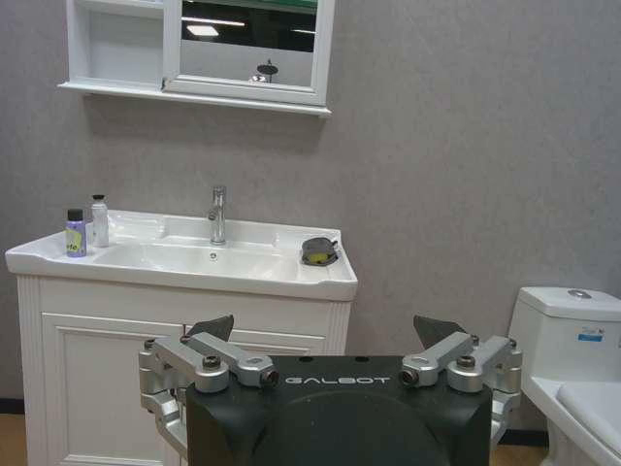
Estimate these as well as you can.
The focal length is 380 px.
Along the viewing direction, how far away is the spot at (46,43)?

About 117.6 cm from the camera.

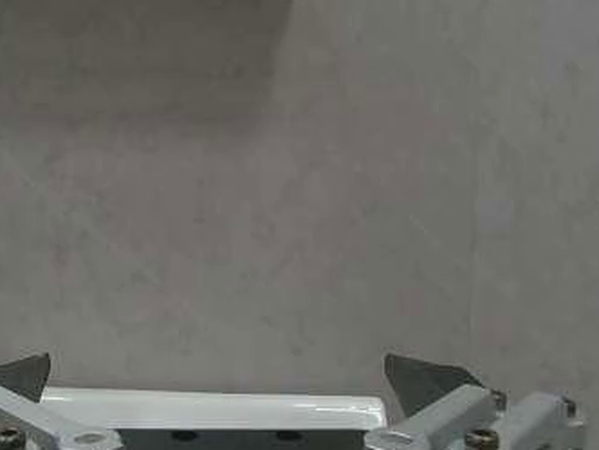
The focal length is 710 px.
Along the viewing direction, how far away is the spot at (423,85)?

About 64.8 cm from the camera.

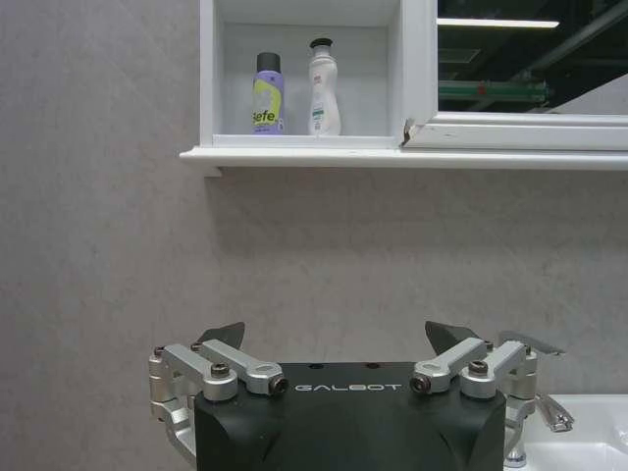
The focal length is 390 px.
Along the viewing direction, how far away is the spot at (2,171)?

About 61.1 cm from the camera.

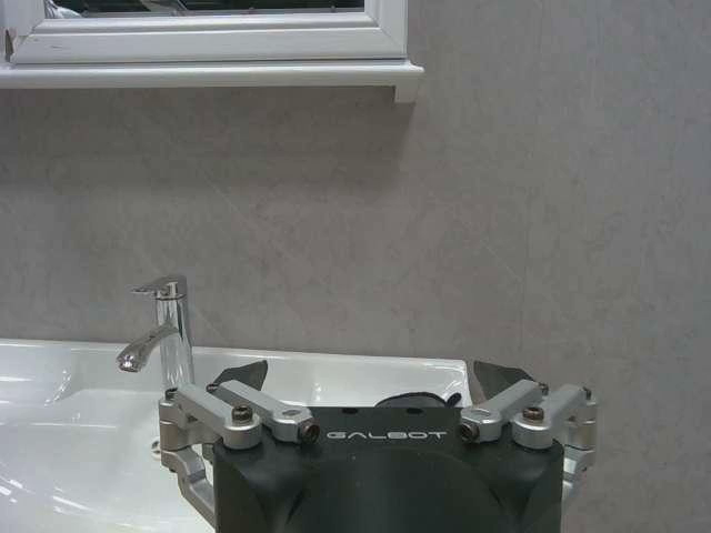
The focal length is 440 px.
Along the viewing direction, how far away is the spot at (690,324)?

About 60.2 cm from the camera.

